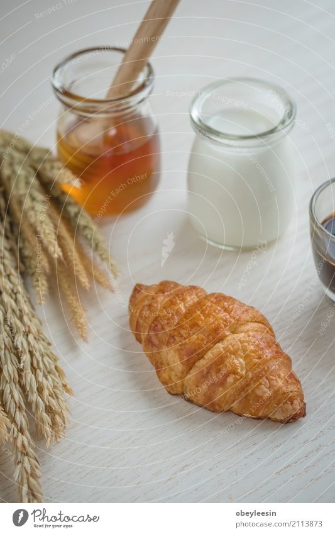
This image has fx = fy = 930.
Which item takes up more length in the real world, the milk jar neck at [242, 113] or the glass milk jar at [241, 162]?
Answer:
the glass milk jar
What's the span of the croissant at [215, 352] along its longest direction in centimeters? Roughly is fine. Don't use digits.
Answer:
eleven centimetres
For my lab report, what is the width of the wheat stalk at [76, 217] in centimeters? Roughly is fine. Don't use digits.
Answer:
one centimetre
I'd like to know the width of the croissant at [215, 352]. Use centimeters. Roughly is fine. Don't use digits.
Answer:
six centimetres
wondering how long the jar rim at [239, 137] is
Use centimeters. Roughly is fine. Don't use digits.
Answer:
six centimetres
